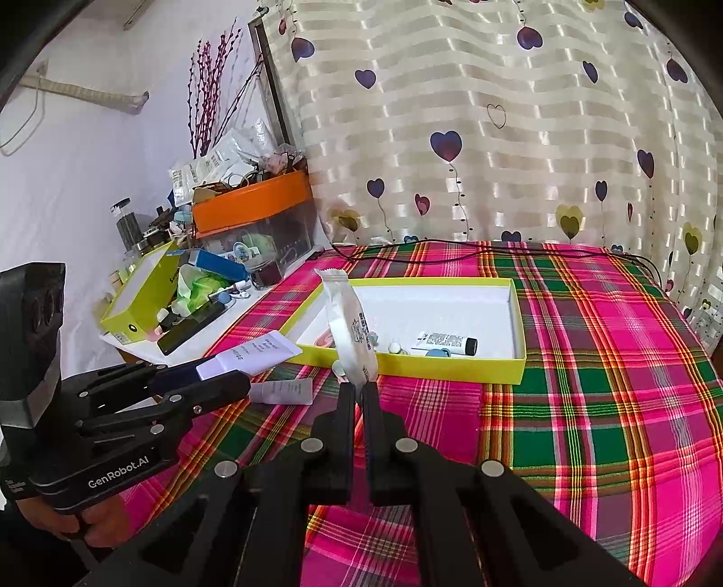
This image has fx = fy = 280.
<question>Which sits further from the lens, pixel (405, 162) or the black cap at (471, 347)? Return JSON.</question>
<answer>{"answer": "pixel (405, 162)"}</answer>
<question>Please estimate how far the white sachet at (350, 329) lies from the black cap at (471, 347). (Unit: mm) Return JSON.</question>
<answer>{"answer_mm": 187}</answer>
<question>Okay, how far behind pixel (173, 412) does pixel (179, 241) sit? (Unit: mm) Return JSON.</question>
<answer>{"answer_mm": 643}</answer>
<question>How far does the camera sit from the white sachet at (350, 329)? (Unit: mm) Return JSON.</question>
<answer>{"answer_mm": 124}</answer>
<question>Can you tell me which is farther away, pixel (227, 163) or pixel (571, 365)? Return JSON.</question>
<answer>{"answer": "pixel (227, 163)"}</answer>
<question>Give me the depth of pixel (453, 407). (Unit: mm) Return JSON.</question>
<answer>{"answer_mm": 233}</answer>
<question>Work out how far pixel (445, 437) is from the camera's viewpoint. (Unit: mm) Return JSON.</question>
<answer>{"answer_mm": 209}</answer>
